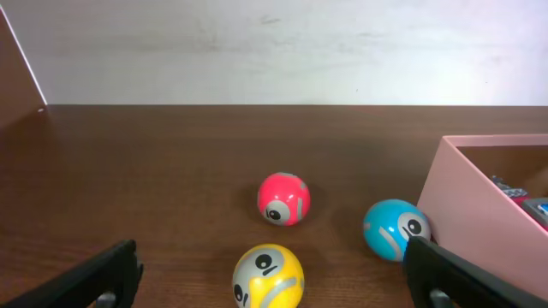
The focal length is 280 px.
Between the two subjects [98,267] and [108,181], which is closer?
[98,267]

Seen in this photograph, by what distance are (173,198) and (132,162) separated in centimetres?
12.2

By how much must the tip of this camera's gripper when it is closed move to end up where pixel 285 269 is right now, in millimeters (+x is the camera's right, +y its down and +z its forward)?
(9, 52, 113)

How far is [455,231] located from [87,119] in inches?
25.69

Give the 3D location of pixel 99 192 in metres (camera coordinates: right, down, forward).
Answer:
(-0.238, 0.051, 0.373)

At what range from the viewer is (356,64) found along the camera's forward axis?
1.859 ft

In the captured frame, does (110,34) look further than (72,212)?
Yes

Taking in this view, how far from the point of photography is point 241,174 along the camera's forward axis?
405 mm

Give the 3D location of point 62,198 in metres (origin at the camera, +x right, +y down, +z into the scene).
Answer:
(-0.281, 0.058, 0.362)

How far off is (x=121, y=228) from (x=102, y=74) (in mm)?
433

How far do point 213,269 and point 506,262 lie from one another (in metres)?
0.24

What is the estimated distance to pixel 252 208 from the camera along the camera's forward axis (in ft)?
1.13

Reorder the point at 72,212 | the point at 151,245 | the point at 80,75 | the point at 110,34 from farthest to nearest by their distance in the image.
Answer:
the point at 80,75 → the point at 110,34 → the point at 72,212 → the point at 151,245

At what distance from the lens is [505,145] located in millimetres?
293

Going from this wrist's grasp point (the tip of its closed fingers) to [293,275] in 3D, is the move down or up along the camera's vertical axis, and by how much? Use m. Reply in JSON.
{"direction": "down", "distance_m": 0.057}

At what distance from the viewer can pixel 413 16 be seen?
51.5cm

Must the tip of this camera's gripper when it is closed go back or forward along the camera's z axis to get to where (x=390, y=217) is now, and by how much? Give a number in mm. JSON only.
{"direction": "forward", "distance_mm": 160}

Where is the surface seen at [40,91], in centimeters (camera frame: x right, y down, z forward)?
(-53.3, -14.5, 62.5)

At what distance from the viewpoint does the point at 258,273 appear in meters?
0.20

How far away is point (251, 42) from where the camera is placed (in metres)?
0.55

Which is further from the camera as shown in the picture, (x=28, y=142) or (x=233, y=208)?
(x=28, y=142)

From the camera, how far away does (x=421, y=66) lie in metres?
0.56

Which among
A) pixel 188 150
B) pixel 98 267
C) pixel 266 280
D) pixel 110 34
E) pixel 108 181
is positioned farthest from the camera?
pixel 110 34

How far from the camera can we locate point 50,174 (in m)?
0.41

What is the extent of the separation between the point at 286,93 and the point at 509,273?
486 mm

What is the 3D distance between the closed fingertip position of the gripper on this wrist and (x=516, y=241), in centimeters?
19.6

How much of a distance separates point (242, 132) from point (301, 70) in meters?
0.19
